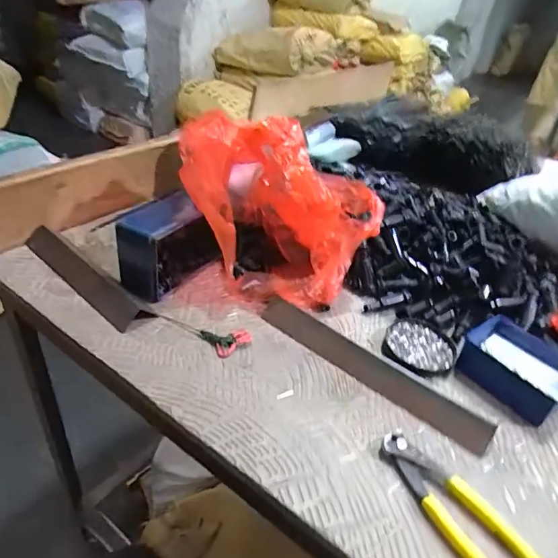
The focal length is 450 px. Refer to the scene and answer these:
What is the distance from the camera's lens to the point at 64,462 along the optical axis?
3.025 ft

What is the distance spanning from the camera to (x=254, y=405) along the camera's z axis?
1.508 ft

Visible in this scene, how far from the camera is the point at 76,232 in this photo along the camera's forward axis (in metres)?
0.706

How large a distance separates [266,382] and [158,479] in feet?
2.729

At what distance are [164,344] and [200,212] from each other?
175 mm

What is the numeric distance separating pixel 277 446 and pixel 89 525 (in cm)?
81.9

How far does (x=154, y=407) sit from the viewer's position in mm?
451

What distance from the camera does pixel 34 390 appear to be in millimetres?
816

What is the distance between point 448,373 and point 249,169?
1.516 feet

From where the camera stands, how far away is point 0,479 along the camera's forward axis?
1524 mm

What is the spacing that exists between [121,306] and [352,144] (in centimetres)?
68.9

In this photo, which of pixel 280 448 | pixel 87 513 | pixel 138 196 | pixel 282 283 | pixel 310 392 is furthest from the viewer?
pixel 87 513

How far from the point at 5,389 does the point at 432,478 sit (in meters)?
1.602

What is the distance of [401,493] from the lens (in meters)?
0.397

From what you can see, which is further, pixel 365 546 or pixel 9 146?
pixel 9 146

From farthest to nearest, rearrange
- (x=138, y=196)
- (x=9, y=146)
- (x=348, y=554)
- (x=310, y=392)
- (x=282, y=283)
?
(x=9, y=146) → (x=138, y=196) → (x=282, y=283) → (x=310, y=392) → (x=348, y=554)

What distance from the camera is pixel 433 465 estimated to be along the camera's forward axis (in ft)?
1.346

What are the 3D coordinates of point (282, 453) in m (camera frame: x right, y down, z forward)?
(0.003, 0.160, 0.417)

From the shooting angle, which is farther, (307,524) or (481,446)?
(481,446)

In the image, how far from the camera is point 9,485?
1524 mm

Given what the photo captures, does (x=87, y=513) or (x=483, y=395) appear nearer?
(x=483, y=395)

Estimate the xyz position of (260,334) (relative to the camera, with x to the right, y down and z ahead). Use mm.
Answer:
(-22, 67, 545)

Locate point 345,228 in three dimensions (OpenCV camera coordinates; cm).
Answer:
(8.8, -6.7, 60.0)
